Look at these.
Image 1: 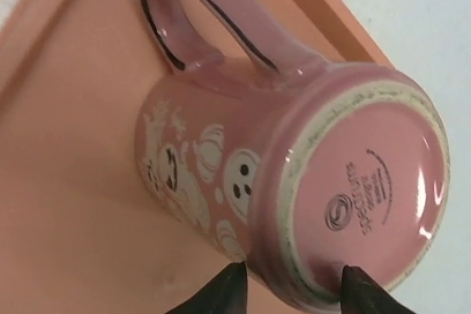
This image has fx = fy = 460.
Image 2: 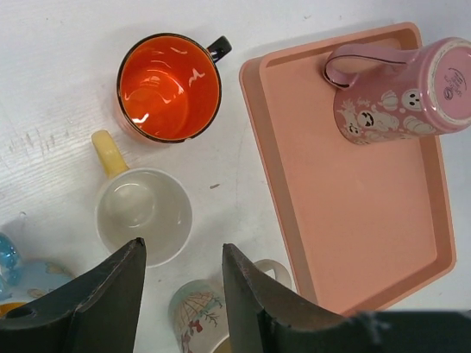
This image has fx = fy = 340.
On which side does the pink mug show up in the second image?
right
